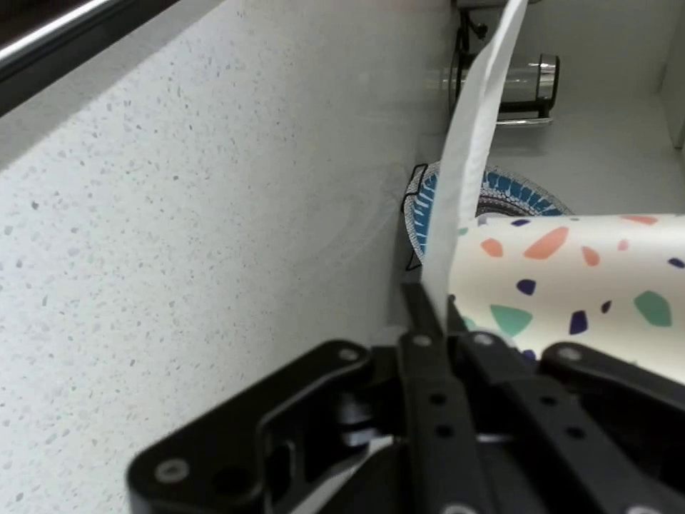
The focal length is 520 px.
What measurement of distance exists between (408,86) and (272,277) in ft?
1.780

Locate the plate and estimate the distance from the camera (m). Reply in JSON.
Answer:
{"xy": [519, 193], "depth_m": 1.018}

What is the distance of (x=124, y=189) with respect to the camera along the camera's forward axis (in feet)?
0.800

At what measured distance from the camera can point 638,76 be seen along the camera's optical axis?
1370 mm

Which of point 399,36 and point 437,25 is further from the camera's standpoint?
point 437,25

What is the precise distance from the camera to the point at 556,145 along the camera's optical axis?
4.217 ft

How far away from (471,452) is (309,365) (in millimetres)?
42

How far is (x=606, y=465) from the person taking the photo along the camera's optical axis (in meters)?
0.079

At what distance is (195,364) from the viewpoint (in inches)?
12.49

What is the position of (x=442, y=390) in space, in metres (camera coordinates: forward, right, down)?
(0.100, 0.019, 0.025)

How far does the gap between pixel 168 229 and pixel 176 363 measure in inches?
3.11

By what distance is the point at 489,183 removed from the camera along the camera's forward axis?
3.331 ft

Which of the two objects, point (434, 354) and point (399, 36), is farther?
point (399, 36)

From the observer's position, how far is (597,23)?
131.9 cm

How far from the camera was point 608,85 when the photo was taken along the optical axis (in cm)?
139.0

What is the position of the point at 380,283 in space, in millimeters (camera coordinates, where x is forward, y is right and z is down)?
(792, 57, 39)

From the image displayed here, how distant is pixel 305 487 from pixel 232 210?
0.257 meters

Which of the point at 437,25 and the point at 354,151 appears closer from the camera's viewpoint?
the point at 354,151

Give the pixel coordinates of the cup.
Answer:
(620, 300)
